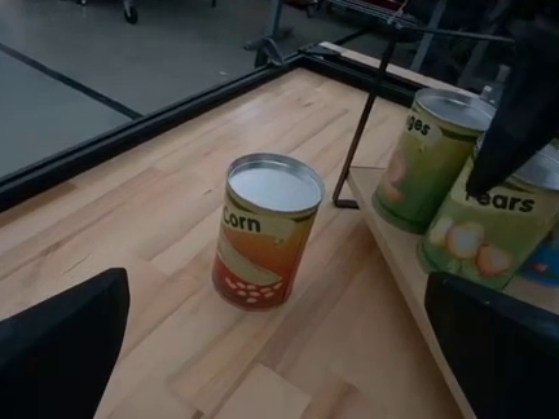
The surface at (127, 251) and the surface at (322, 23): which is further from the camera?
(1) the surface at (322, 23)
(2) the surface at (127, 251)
(1)
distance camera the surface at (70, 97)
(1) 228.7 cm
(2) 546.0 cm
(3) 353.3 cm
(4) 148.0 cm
(1)
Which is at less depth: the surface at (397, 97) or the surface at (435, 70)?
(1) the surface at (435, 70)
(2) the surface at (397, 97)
(2)
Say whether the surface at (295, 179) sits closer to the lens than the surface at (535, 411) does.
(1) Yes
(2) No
(2)
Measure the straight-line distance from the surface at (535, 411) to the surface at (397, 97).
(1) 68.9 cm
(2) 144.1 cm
(1)
